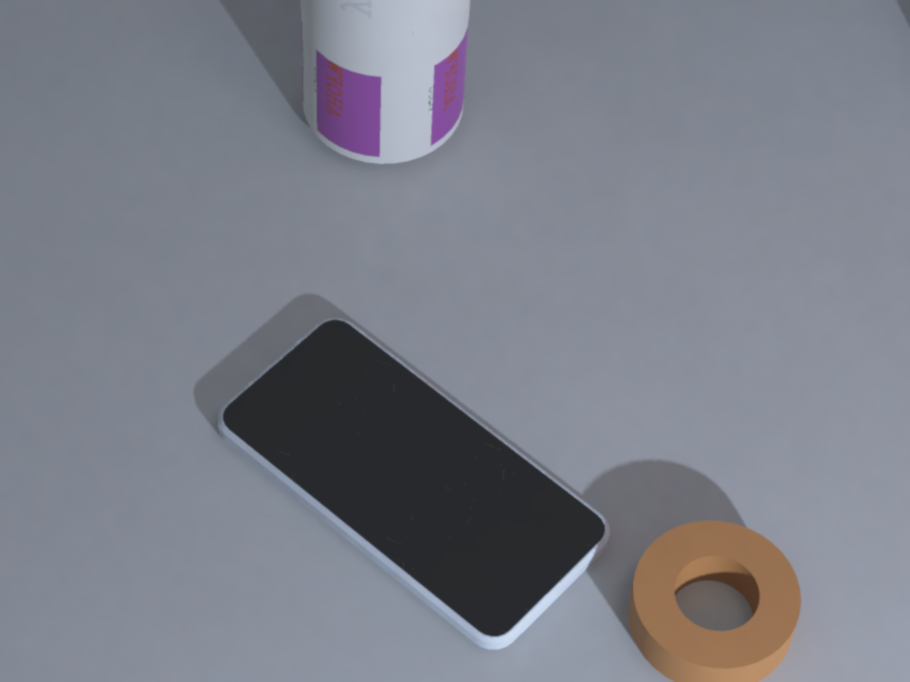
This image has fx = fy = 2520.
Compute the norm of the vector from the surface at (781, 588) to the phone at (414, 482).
14.7 cm

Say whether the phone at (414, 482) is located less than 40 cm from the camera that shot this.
no

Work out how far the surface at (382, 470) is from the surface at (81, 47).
25.8 cm

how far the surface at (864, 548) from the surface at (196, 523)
25.9 cm

